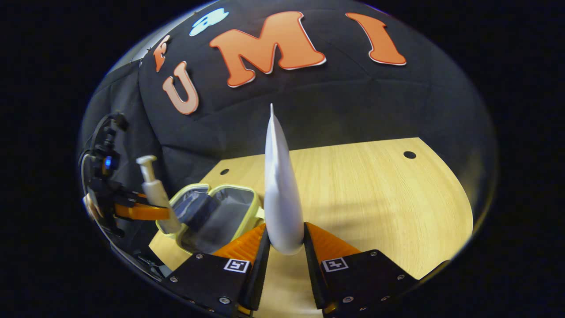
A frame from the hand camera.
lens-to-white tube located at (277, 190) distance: 9.9 cm.
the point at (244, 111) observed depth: 53.6 cm.
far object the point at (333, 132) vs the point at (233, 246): The point at (333, 132).
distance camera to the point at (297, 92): 44.0 cm.
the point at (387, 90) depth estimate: 33.9 cm.
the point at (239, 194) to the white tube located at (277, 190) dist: 38.8 cm.
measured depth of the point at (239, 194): 44.7 cm.
